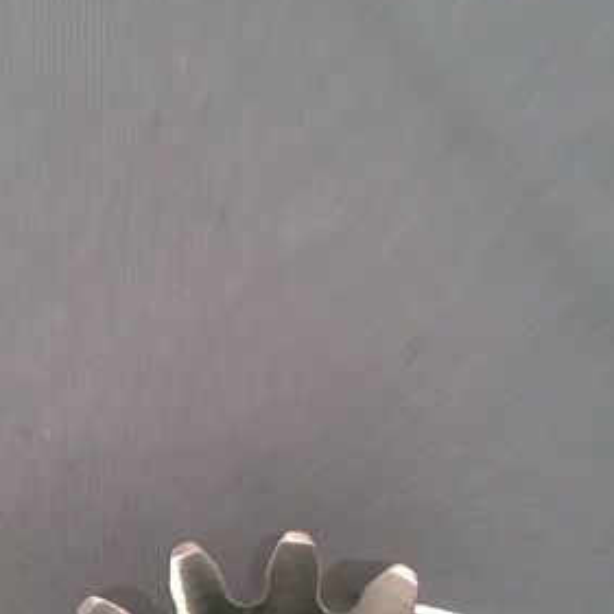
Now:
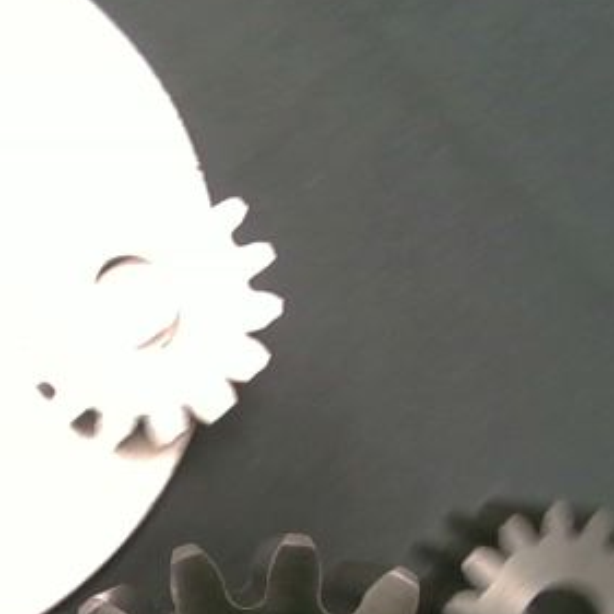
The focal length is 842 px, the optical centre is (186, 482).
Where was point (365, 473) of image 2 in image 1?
out of view
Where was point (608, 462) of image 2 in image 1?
out of view
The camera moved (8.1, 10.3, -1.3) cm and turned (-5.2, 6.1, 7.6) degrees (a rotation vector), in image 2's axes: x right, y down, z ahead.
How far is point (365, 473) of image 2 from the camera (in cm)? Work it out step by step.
Same point in image 1: out of view, so can't triangulate
Depth ~ 16.4 cm
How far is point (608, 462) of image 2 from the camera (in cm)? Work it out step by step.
Same point in image 1: out of view, so can't triangulate
Depth ~ 16.8 cm
